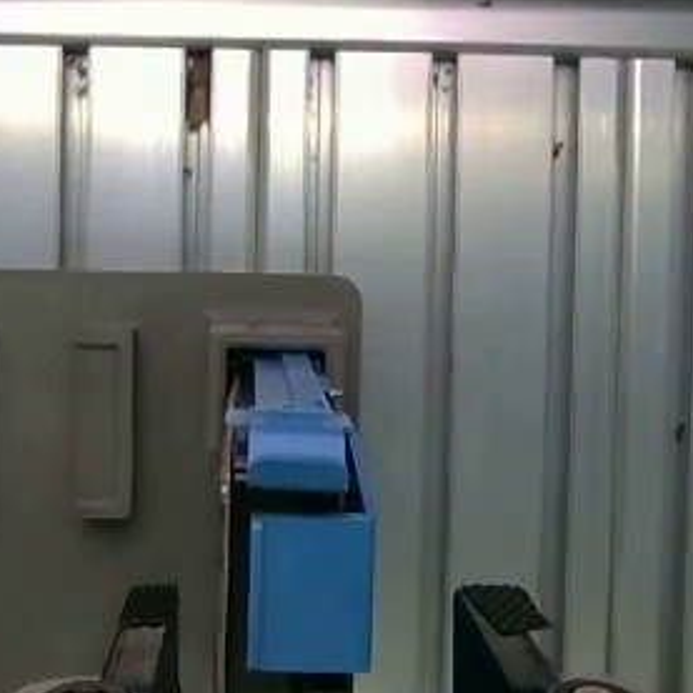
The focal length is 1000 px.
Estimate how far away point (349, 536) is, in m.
0.16
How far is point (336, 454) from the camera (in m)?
0.16
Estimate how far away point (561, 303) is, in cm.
32.7
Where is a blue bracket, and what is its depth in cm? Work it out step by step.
Position in the image: (308, 571)
Edge pixels: (252, 517), (374, 509)
Size in pixels = √((374 − 252)² + (517 − 509)²) = 122 px
True size ≈ 2.1 cm
Depth = focal length × true size ÷ size in pixels = 1000 × 2.1 ÷ 122 = 17.2 cm
